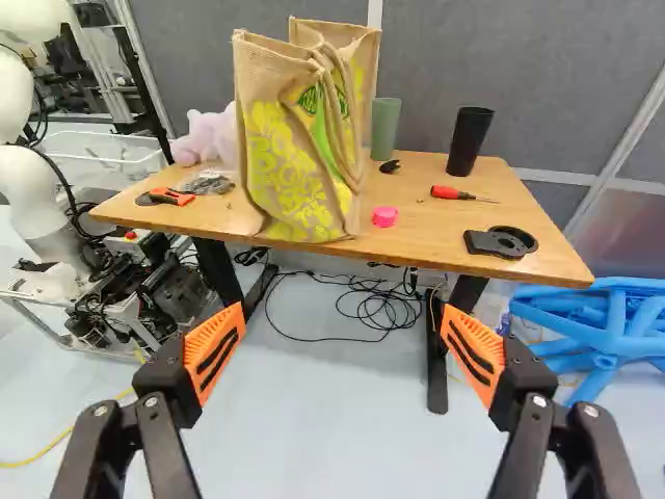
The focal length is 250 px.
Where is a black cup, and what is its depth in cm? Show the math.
Position in the image: (474, 120)
Opposite edges: (453, 136), (480, 145)
Apparent span = sqrt((480 - 453)**2 + (145 - 136)**2) = 28 px
Actual span ~ 7.4 cm
Distance from the camera = focal length * actual span / apparent span = 250 * 7.4 / 28 = 66.1 cm
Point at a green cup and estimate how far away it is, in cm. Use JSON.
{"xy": [387, 108], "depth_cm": 71.7}
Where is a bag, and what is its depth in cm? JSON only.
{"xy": [296, 108], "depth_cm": 35.1}
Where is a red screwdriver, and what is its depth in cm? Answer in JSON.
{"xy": [440, 191], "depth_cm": 63.2}
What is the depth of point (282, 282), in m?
1.281
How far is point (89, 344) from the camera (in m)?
0.931
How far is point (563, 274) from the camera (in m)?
0.435
